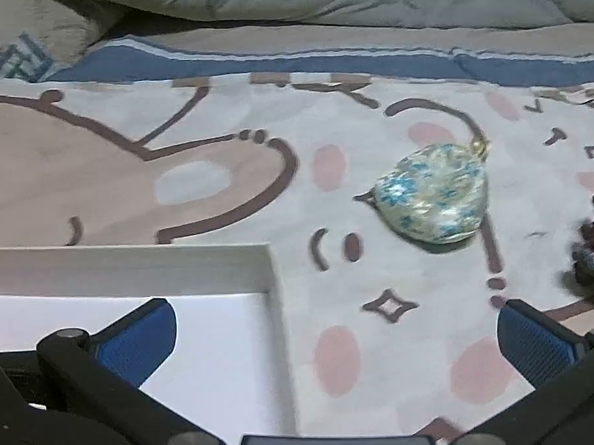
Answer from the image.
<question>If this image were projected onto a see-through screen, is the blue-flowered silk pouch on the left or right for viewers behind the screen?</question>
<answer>left</answer>
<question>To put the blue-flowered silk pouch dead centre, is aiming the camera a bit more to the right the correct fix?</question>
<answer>yes</answer>
